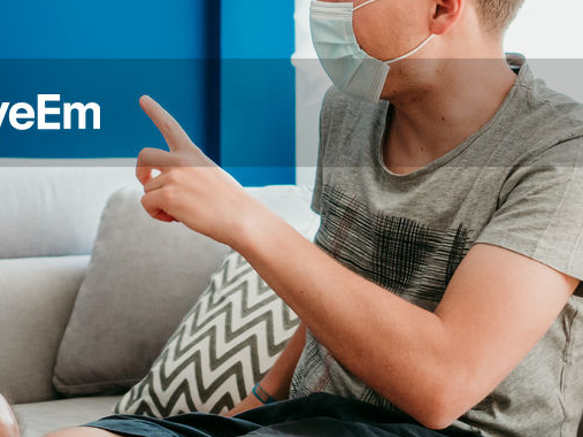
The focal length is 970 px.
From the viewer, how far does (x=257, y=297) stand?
5.51 ft

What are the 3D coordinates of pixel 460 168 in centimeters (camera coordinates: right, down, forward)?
(19, -6, 115)

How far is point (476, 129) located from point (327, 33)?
0.23 meters

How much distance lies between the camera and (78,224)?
7.39 feet

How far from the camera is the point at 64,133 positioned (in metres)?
2.76

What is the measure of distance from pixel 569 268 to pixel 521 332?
84 millimetres

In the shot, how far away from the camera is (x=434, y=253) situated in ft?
3.74

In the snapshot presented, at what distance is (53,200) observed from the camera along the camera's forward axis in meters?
2.23

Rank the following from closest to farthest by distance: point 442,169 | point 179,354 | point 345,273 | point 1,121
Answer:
point 345,273
point 442,169
point 179,354
point 1,121

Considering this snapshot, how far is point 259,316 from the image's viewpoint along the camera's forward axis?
1642 millimetres

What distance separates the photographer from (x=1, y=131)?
2.64 m

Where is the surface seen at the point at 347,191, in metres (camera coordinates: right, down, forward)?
(0.07, -0.04, 1.28)

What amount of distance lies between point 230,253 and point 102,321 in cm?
30

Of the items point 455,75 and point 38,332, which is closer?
point 455,75

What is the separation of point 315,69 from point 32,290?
1.32 m

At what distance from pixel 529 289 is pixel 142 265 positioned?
1.12 metres

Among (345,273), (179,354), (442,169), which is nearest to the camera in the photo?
(345,273)

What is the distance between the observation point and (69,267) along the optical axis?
212 centimetres

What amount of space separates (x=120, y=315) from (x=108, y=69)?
110 centimetres

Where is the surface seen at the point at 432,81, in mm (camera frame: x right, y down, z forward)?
(170, -169, 1217)

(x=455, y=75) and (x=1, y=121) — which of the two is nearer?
(x=455, y=75)

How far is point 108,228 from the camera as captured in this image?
2.05 metres

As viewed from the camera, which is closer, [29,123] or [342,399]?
[342,399]
